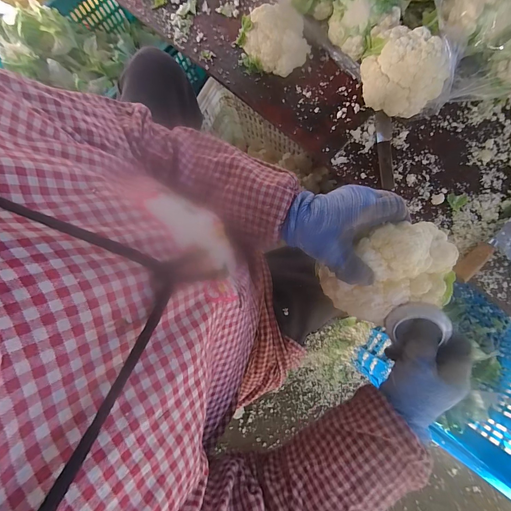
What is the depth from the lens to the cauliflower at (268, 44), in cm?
53.5
